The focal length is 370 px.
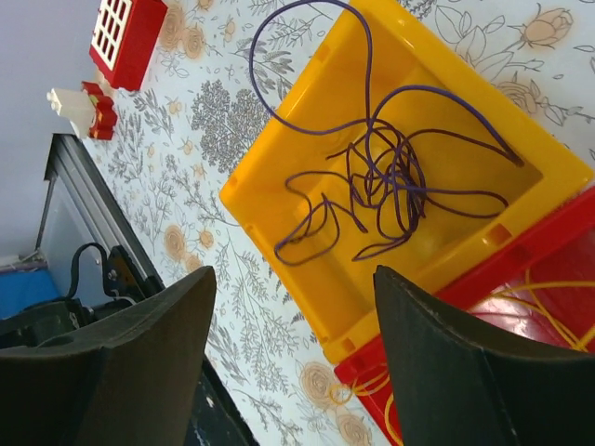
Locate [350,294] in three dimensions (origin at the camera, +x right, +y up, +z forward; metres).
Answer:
(0.037, -0.048, 0.262)

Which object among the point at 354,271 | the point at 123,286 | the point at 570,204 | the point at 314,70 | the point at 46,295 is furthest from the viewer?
the point at 46,295

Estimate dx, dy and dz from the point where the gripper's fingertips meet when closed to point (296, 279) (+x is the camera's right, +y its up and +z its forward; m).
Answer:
(0.000, -0.016, 0.097)

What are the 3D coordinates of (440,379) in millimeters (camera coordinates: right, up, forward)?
(31, -33, 79)

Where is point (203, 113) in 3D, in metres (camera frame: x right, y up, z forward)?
(-0.090, 0.108, 0.346)

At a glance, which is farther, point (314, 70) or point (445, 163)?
point (445, 163)

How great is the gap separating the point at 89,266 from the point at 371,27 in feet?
1.755

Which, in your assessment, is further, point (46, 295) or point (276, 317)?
point (46, 295)

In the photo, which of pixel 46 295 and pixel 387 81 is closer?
pixel 387 81

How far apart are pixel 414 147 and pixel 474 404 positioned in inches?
7.22

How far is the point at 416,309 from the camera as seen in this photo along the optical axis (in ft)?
0.314

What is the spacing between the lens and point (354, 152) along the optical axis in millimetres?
249

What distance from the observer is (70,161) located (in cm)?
55.0

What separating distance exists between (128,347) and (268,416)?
30.9 cm

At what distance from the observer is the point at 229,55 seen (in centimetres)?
31.7

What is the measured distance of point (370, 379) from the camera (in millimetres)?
204

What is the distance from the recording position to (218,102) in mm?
332

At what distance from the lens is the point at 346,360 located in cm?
18.3

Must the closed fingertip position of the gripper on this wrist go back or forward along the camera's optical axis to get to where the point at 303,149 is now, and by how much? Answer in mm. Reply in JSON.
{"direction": "forward", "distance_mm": 70}

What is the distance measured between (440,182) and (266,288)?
17.4 cm

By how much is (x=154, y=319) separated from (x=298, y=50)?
0.242 m

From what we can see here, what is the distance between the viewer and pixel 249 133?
31.2 centimetres

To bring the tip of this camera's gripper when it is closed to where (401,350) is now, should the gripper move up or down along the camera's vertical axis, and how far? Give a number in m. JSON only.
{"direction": "down", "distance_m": 0.018}

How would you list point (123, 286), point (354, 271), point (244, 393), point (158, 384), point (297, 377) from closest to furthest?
1. point (158, 384)
2. point (354, 271)
3. point (297, 377)
4. point (244, 393)
5. point (123, 286)

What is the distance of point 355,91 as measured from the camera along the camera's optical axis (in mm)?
193

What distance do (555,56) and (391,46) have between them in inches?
3.30

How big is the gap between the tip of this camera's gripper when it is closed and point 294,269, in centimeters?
10.2
